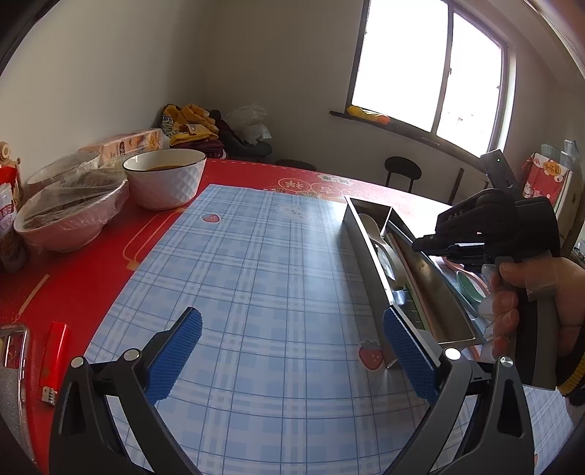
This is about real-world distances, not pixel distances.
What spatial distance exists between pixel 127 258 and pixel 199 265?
9.3 centimetres

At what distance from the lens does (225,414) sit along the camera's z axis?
0.11 metres

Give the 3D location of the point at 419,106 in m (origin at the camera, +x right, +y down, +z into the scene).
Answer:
(0.883, -0.936, 1.149)

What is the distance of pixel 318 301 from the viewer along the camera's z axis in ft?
0.71

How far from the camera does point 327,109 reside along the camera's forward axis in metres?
1.10

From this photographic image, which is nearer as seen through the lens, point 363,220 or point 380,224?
point 363,220

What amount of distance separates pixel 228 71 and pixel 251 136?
0.50 metres

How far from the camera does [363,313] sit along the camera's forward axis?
8.24 inches

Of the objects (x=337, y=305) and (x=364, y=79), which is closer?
(x=337, y=305)

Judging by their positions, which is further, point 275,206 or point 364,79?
point 364,79

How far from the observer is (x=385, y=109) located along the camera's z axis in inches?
46.78

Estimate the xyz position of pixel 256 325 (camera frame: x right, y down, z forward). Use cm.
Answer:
(-2.9, 7.0, 18.1)

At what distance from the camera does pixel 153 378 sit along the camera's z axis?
5.7 centimetres

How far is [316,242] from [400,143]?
1253mm

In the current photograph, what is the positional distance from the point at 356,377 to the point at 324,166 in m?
1.27

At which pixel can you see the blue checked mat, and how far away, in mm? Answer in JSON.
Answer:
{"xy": [255, 263], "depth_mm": 249}

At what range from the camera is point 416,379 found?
64mm

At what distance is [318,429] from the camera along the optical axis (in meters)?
0.11
